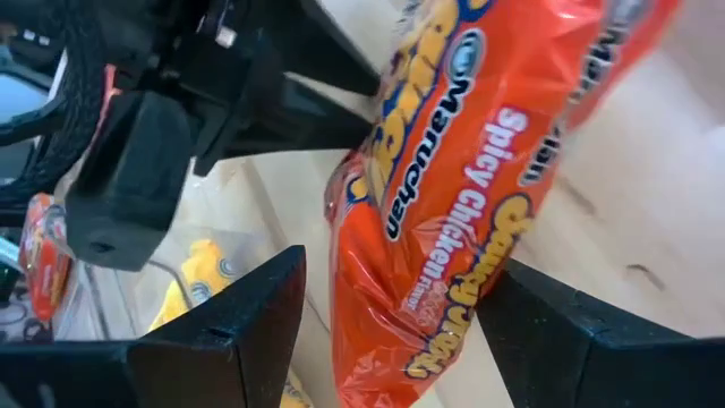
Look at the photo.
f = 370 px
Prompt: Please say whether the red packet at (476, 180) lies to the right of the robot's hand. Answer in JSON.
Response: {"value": true}

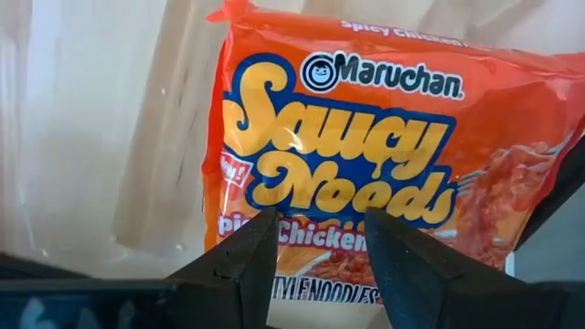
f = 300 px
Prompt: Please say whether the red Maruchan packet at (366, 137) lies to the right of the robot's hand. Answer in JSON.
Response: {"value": true}

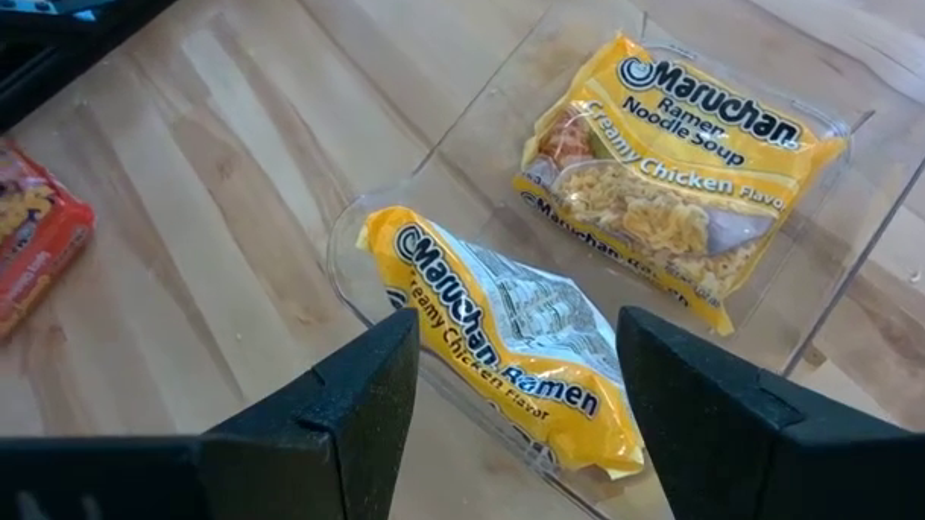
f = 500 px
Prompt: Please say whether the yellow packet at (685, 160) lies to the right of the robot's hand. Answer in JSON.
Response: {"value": true}

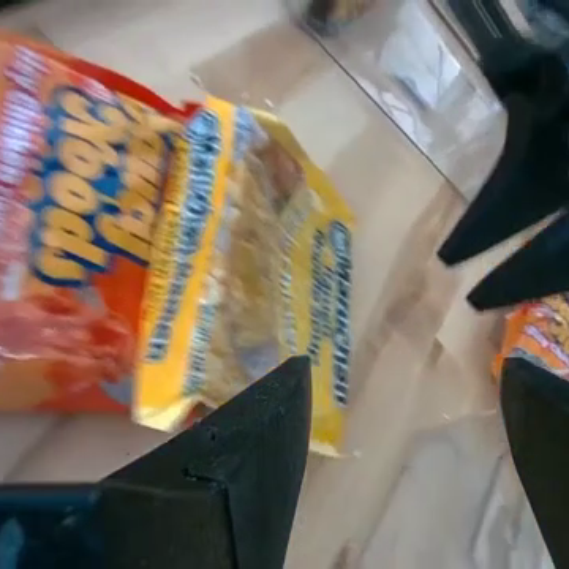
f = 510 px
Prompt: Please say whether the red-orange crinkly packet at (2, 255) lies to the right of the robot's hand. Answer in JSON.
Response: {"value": false}

